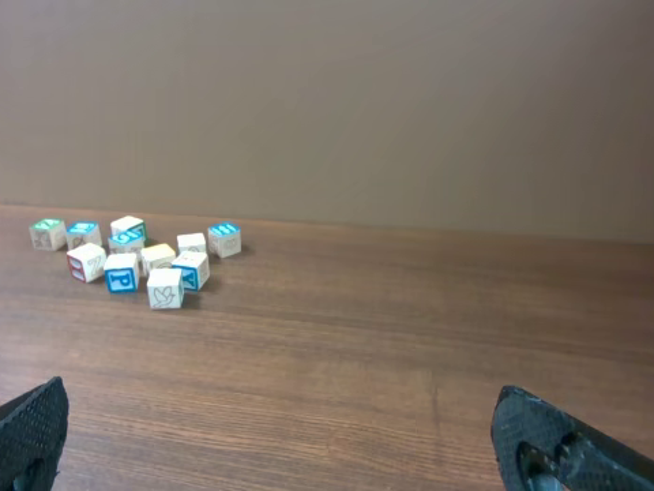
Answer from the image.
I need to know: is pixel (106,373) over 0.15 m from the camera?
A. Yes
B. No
A.

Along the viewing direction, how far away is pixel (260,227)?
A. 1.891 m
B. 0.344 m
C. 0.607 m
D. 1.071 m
C.

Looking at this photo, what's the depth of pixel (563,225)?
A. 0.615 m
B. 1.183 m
A.

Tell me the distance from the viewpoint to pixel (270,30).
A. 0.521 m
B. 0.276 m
A.

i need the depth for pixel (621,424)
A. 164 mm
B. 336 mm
B.

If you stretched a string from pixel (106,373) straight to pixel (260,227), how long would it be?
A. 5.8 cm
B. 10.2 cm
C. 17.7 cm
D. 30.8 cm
D.

